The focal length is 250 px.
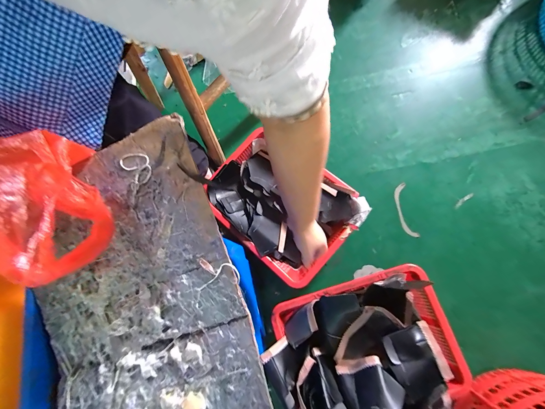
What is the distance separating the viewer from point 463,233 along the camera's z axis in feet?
2.472

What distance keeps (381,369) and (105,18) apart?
73.0 centimetres

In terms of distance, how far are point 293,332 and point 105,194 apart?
0.528 m

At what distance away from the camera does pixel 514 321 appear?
2.302ft

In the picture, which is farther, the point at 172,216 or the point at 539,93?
the point at 539,93

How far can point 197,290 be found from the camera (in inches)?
11.69

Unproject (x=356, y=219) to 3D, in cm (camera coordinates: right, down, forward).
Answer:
(22.2, 4.0, 65.1)

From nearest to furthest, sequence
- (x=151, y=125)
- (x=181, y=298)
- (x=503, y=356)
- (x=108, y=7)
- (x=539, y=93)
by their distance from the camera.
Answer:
(x=108, y=7)
(x=181, y=298)
(x=151, y=125)
(x=503, y=356)
(x=539, y=93)

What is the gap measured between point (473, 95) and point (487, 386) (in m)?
0.856

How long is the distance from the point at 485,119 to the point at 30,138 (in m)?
1.131

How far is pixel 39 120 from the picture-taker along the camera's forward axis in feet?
1.129

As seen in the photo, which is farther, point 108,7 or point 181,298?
point 181,298

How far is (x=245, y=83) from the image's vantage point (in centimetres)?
22.8

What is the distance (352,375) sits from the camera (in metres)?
0.575

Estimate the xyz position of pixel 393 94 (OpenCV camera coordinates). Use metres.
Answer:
(0.413, -0.378, 0.846)

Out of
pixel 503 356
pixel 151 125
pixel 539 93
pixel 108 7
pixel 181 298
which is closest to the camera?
pixel 108 7

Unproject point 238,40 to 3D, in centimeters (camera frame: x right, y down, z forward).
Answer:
(-2.4, -11.5, 17.3)

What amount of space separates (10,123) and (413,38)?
3.716ft

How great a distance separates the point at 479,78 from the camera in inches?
32.74

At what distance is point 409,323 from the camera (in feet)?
2.096

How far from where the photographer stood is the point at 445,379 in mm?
511

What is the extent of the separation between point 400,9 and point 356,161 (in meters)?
0.646

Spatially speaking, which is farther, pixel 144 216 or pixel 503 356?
pixel 503 356
